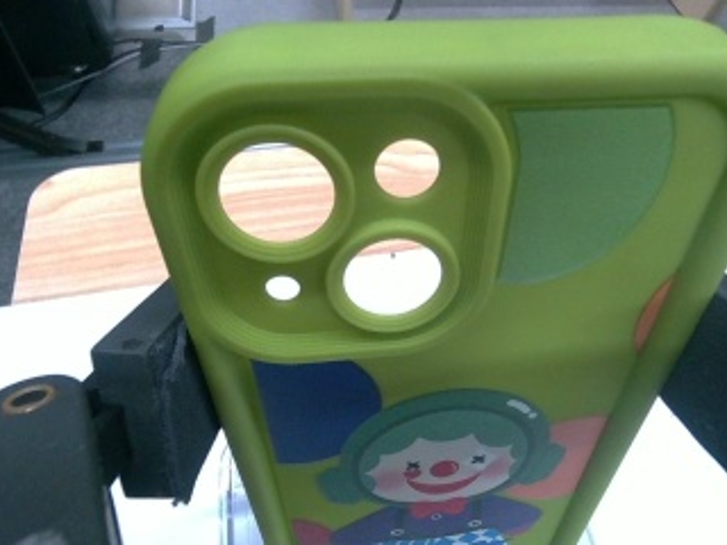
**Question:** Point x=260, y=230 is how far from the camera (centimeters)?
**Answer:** 29.4 cm.

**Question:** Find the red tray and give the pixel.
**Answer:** I can't answer that: there isn't a red tray in the photo.

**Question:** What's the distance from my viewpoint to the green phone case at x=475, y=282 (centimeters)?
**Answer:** 6.4 cm.

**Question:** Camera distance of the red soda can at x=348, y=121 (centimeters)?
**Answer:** I'd need a view that shows the red soda can, and this one doesn't.

